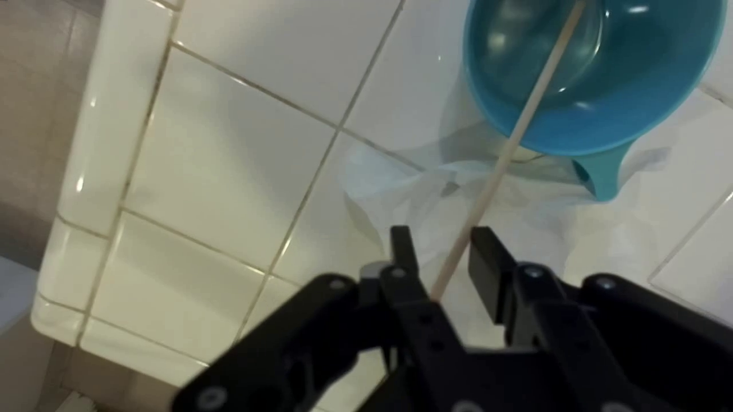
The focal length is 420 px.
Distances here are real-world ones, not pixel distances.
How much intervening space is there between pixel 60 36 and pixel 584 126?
137.7cm

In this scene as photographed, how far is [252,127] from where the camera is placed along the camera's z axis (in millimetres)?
246

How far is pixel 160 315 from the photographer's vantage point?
0.300 meters

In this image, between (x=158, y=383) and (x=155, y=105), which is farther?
(x=158, y=383)

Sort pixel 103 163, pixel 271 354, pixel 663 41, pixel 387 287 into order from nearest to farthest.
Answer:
pixel 271 354 → pixel 387 287 → pixel 663 41 → pixel 103 163

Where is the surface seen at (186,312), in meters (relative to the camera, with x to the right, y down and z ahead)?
(-0.129, 0.075, 0.298)

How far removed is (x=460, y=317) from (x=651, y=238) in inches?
5.02

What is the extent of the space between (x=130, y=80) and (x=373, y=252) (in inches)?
6.87

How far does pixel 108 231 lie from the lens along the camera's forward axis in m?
0.276

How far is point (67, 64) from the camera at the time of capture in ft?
3.780

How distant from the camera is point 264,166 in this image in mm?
254

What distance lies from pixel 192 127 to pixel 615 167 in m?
0.222

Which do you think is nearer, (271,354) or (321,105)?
(271,354)

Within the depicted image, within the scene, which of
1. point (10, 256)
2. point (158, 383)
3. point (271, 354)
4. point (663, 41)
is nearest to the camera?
point (271, 354)

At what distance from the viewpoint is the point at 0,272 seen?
1.251 meters

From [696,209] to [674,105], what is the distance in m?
0.118

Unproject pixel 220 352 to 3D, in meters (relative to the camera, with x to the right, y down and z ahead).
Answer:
(-0.109, 0.108, 0.310)

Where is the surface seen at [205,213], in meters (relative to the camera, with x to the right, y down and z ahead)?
(-0.104, 0.004, 0.268)

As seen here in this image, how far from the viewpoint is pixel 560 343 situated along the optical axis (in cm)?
8.9

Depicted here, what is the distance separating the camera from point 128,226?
0.274m

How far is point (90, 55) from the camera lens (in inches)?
44.88

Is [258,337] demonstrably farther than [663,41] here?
No

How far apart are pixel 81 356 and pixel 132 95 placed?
1.715 m
